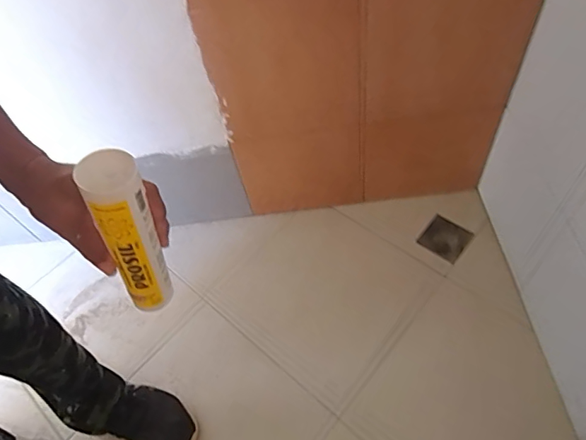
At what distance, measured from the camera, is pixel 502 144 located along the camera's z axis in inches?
42.16

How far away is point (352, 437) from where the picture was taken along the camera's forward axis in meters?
0.906

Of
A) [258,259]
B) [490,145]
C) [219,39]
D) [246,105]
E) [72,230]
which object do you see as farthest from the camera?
[258,259]

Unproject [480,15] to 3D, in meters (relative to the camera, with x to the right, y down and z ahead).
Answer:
(0.343, -0.374, 0.791)

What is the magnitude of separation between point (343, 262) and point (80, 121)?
73.2 cm

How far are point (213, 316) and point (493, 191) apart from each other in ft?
2.673

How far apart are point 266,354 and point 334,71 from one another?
2.207ft

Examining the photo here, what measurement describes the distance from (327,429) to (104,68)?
84.0cm

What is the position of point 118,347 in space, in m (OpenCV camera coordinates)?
(-0.444, 0.324, 1.098)

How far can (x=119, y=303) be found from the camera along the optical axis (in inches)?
46.13

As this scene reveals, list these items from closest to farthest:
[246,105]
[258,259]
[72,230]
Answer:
[72,230]
[246,105]
[258,259]

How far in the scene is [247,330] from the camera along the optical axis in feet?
3.604

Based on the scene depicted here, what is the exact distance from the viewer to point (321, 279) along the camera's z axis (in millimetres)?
1187

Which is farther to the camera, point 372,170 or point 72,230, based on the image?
point 372,170

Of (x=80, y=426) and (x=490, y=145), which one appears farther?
(x=490, y=145)

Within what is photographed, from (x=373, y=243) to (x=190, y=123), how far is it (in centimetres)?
60.0

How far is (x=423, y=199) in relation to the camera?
1.270m

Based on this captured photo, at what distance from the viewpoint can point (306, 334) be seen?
108.7cm

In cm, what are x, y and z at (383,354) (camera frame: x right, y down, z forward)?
(21.9, 32.4, 104.4)

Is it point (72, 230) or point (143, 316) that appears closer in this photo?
point (72, 230)

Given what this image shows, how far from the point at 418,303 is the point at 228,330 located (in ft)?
1.607

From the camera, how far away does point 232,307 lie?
1.141 m

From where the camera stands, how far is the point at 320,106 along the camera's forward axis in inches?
37.11
